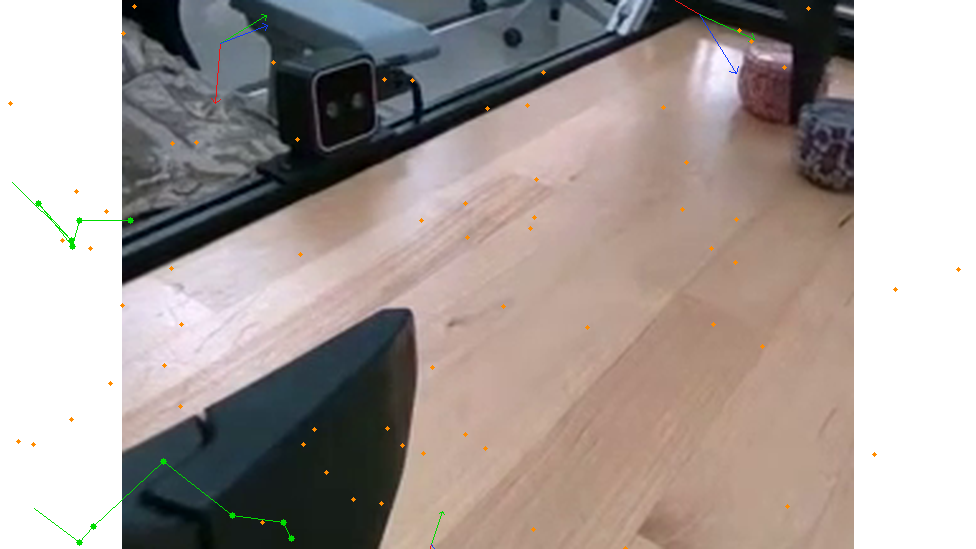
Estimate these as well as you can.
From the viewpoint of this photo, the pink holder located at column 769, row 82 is 0.524 m away.
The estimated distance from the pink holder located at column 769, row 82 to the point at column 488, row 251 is 0.256 m.
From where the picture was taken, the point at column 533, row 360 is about 0.328 m away.
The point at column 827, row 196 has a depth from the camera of 0.453 m.
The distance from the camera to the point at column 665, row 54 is 0.634 m.
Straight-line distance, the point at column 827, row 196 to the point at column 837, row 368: 0.159 m.
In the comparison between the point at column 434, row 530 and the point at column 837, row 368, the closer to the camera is the point at column 434, row 530.
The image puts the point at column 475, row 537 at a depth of 0.258 m.
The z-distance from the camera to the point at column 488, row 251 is 0.392 m.
